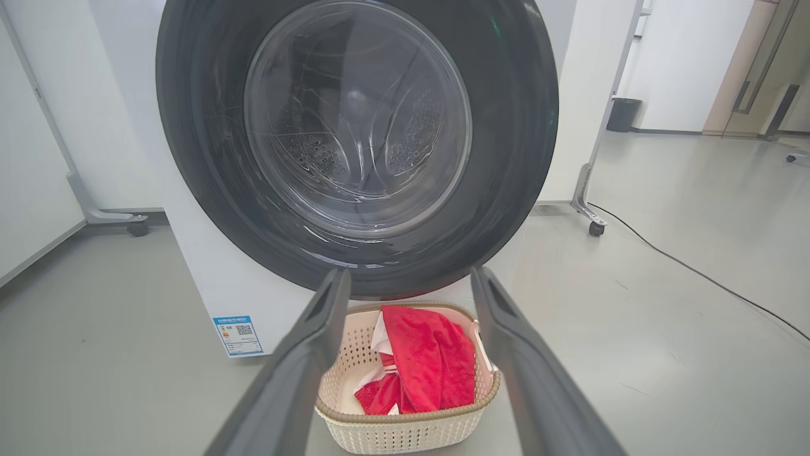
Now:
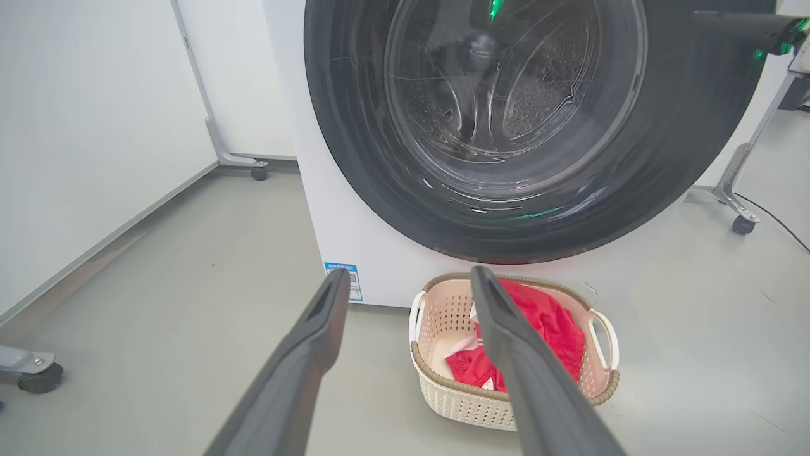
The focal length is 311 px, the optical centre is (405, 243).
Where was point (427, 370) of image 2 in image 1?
[325, 413]
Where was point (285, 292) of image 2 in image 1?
[173, 359]
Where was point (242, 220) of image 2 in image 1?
[118, 283]
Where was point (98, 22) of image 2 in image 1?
out of view
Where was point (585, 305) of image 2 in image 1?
[470, 317]
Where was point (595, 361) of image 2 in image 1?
[483, 367]
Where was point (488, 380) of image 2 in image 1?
[394, 405]
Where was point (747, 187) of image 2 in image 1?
[596, 198]
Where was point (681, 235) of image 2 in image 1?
[551, 243]
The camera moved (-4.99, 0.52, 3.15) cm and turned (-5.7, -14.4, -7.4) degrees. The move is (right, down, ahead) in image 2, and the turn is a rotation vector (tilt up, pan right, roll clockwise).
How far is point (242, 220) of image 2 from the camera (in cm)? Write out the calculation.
Same point in image 1: (118, 283)
Lens distortion: too large to triangulate
Estimated depth ≈ 92.1 cm
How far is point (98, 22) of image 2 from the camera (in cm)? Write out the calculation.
Same point in image 1: out of view, so can't triangulate
Estimated depth ≈ 58.3 cm
